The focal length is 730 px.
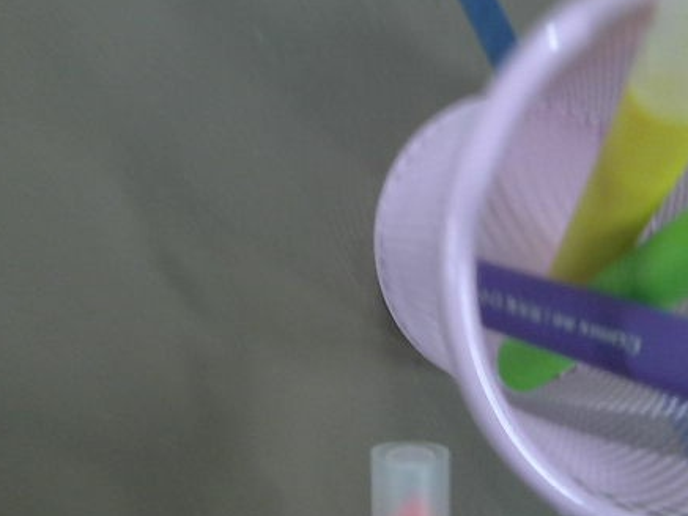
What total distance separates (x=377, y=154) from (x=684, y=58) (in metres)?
0.118

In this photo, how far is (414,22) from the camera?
23.3 centimetres

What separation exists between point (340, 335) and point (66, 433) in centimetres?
8.9

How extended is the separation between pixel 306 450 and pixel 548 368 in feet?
0.293

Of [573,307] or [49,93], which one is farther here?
[49,93]

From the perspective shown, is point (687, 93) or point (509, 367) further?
point (509, 367)

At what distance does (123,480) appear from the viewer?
0.743 ft

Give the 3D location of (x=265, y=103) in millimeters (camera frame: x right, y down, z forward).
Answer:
(-24, -48, 228)

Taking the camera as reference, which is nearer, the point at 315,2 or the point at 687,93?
the point at 687,93

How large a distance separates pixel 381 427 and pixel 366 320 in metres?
0.036

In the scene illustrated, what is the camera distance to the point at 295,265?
9.09 inches

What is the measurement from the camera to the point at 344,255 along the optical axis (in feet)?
0.764

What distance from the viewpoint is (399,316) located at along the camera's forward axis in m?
0.235

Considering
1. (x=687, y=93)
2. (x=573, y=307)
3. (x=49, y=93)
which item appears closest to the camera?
(x=687, y=93)

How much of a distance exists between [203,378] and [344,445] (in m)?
0.050

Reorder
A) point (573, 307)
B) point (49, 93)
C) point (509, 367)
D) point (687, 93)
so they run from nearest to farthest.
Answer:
point (687, 93), point (573, 307), point (509, 367), point (49, 93)

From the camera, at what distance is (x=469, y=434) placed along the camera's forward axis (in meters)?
0.241

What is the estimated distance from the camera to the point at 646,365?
5.68 inches

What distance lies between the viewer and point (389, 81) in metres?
0.233

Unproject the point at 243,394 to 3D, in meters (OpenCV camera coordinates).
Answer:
(-0.032, 0.043, 0.230)

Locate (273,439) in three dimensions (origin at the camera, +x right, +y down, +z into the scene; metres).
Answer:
(-0.023, 0.058, 0.232)

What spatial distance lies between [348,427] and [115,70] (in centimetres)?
13.2

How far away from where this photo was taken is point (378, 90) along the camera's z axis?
0.761 feet
